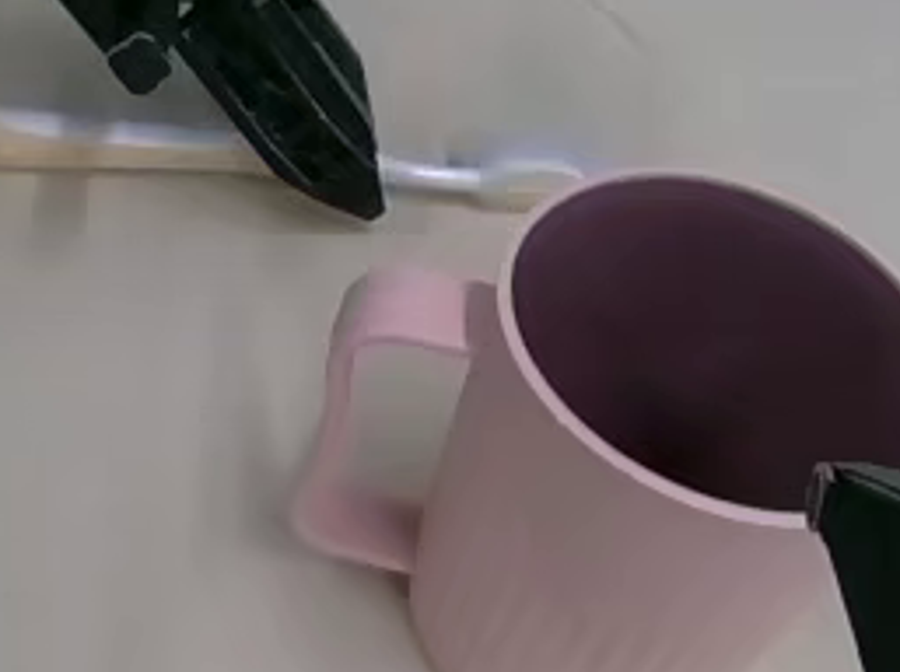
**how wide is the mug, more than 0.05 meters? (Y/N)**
Y

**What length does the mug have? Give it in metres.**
About 0.110 meters

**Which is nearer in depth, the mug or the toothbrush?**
The mug

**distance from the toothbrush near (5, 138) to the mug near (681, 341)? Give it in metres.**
About 0.194 meters

